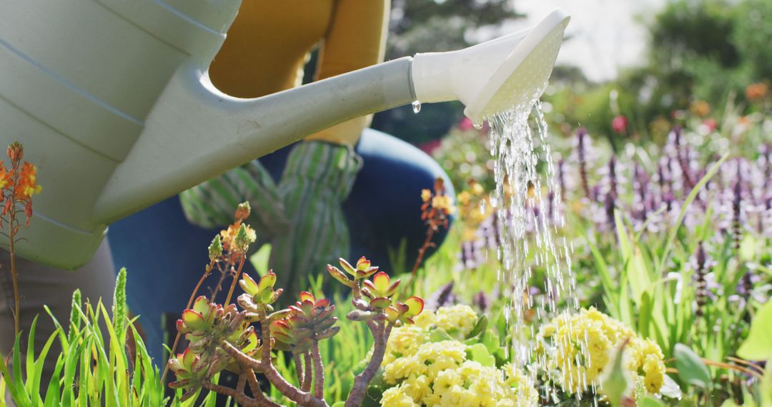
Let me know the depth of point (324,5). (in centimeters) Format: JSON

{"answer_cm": 132.2}

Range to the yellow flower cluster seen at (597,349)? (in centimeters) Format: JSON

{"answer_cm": 106.9}

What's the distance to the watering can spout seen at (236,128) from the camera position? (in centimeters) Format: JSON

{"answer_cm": 93.4}

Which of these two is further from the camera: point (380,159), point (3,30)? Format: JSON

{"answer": "point (380,159)"}

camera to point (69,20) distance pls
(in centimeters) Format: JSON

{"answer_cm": 93.5}

